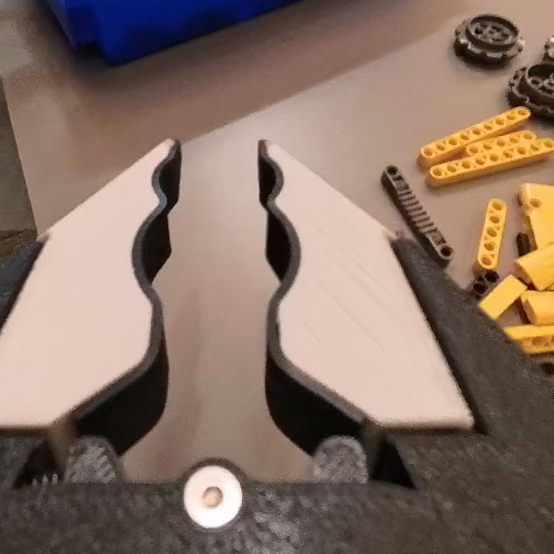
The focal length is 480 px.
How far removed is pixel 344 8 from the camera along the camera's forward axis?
0.312 meters

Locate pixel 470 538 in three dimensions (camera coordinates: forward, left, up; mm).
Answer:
(57, -19, -25)

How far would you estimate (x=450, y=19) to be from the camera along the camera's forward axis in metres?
0.313

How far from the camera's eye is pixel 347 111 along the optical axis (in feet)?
0.882

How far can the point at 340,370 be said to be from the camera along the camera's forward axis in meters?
0.075

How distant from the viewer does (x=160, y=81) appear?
0.886 feet

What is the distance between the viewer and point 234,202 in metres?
0.236

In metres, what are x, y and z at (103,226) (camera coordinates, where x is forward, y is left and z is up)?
(0.095, 0.036, 0.012)

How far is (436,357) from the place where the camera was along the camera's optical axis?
79 mm

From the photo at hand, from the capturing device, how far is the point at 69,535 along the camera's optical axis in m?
0.053

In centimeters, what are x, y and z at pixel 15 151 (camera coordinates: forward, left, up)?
(24.2, 14.4, 7.1)

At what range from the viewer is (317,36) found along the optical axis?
0.978ft
